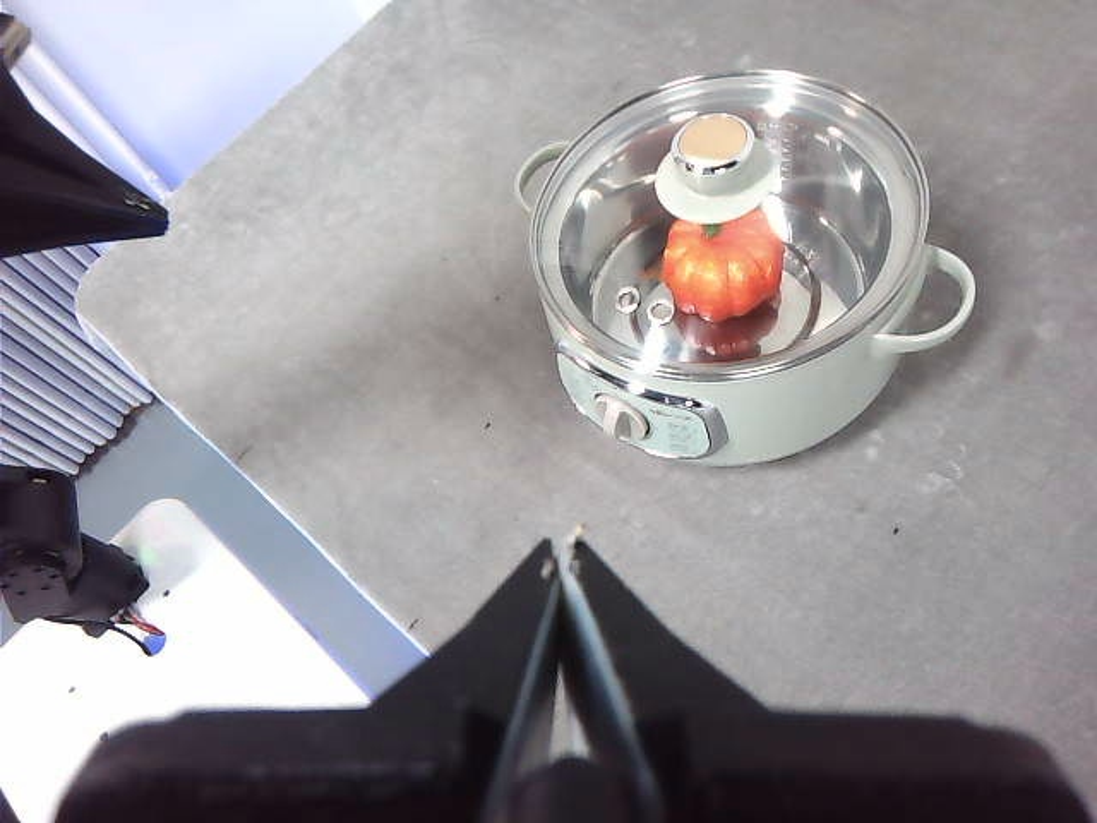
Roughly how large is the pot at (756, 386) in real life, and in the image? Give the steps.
Actual size ≈ 23.6 cm
Edges: (556, 349), (925, 179)
Size in the image = sqrt((925 - 556)^2 + (349 - 179)^2) = 406 px
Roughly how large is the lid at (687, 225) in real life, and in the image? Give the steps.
Actual size ≈ 23.7 cm
Edges: (532, 225), (924, 225)
Size in the image = 924 - 532 = 392 px
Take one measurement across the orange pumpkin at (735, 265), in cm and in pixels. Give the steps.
Actual size ≈ 7.9 cm
Edges: (662, 275), (782, 259)
Size in the image = sqrt((782 - 662)^2 + (275 - 259)^2) = 121 px
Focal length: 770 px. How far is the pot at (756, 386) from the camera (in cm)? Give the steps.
Depth = focal length * actual size / size in the image = 770 * 23.6 / 406 = 44.8 cm
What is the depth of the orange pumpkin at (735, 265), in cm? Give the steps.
Depth = focal length * actual size / size in the image = 770 * 7.9 / 121 = 50.3 cm
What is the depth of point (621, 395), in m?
0.464
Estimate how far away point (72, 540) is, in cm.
52.4
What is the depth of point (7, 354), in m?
1.458
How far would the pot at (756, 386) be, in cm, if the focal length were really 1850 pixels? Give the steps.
Depth = focal length * actual size / size in the image = 1850 * 23.6 / 406 = 107.5 cm
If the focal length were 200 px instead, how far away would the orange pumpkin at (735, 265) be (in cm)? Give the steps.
Depth = focal length * actual size / size in the image = 200 * 7.9 / 121 = 13.1 cm
